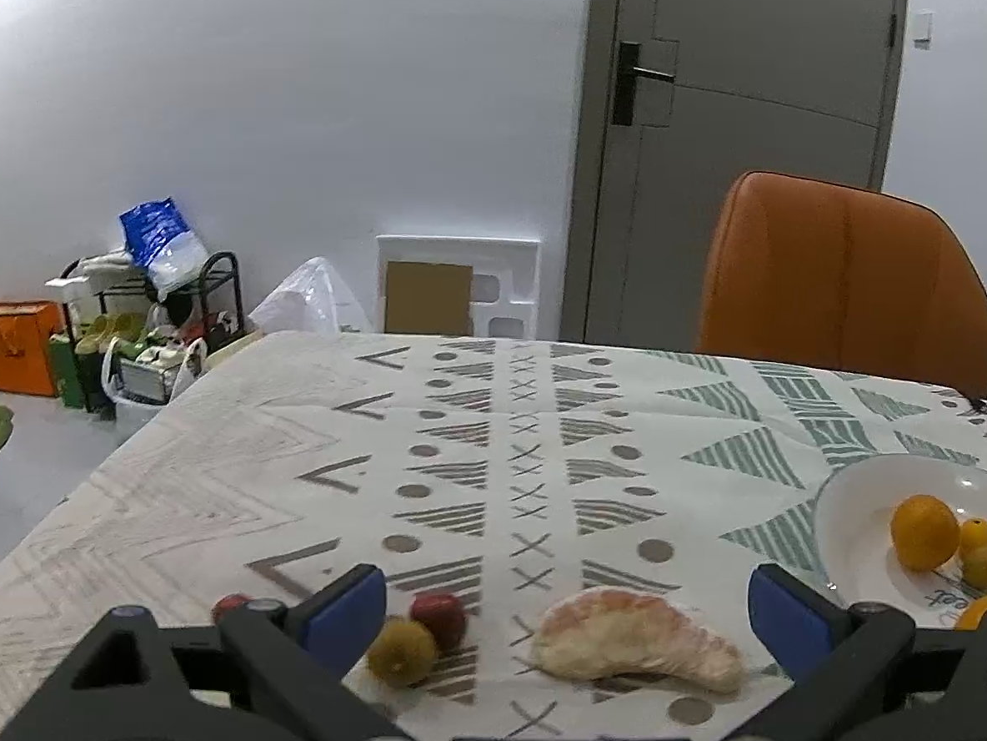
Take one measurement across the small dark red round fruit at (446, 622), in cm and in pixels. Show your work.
Physical size ≈ 2.6 cm
Opposite edges: (419, 594), (462, 639)
Size in pixels = √((462 - 419)² + (639 - 594)²) = 62 px
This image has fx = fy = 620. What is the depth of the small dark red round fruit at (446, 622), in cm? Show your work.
Distance from the camera = focal length · physical size / size in pixels = 620 · 2.6 / 62 = 26.0 cm
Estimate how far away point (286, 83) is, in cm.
142.5
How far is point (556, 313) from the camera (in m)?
1.758
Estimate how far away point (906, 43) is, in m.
1.324
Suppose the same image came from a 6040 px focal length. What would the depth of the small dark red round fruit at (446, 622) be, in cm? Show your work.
Distance from the camera = focal length · physical size / size in pixels = 6040 · 2.6 / 62 = 253.3 cm
